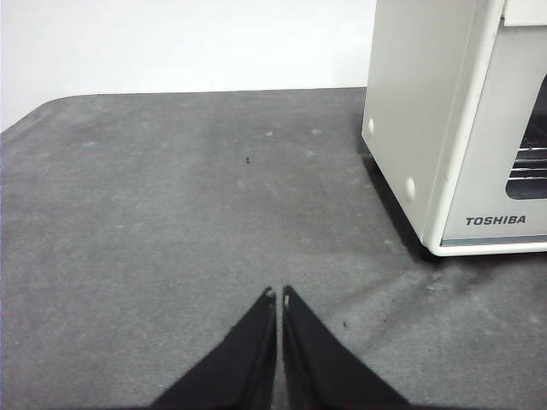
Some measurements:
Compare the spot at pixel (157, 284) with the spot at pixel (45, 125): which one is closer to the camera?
Going with the spot at pixel (157, 284).
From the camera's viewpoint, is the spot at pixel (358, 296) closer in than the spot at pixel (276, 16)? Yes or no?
Yes
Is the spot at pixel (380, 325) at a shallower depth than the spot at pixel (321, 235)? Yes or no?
Yes
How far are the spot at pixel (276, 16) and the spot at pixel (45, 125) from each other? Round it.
~40 centimeters
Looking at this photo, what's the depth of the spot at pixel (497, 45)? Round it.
The camera is 20 centimeters from the spot at pixel (497, 45).
